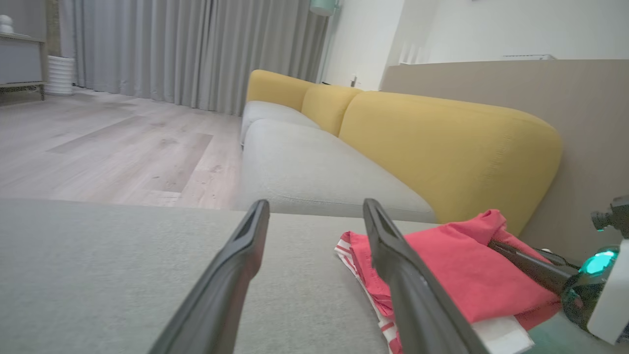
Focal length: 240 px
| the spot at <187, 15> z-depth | 2.86 meters |
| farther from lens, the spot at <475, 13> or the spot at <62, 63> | the spot at <62, 63> |
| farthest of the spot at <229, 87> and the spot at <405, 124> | the spot at <229, 87> |
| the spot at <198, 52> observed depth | 3.04 meters |
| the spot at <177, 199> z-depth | 1.06 meters |
